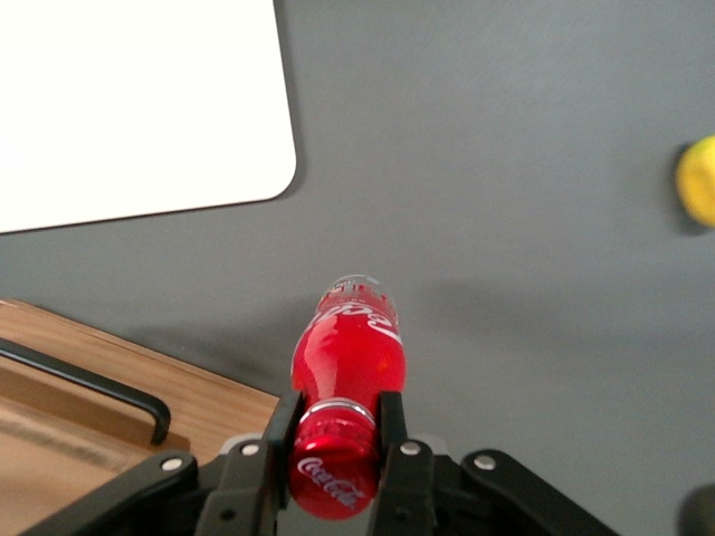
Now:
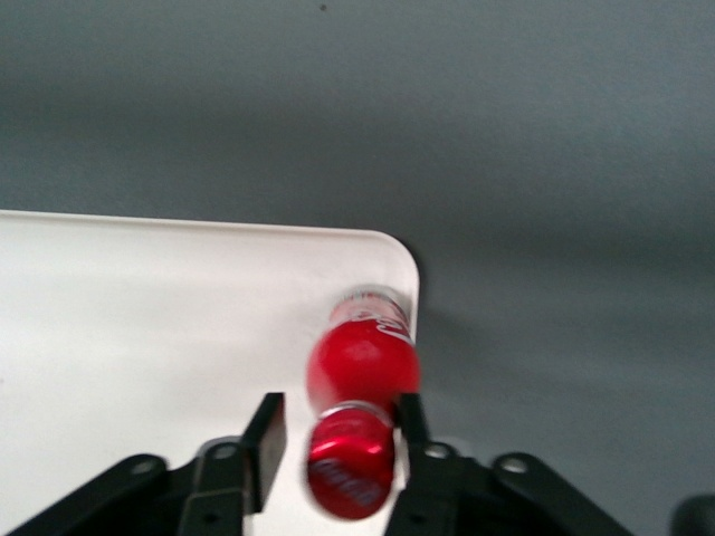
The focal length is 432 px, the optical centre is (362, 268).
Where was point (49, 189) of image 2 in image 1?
out of view
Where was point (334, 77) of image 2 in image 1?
out of view
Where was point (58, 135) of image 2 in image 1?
out of view
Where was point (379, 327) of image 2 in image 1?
moved
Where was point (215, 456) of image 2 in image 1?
on the gripper
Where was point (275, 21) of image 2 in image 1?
out of view
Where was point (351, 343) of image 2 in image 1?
moved
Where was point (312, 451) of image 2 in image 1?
moved
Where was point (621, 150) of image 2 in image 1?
out of view
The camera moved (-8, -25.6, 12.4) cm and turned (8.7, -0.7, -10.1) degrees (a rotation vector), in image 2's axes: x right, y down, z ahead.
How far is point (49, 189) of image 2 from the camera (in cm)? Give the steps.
Match in image 1: out of view, so can't triangulate
Depth ≈ 31.1 cm
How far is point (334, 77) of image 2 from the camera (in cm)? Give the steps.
Match in image 1: out of view, so can't triangulate
Depth ≈ 30.0 cm
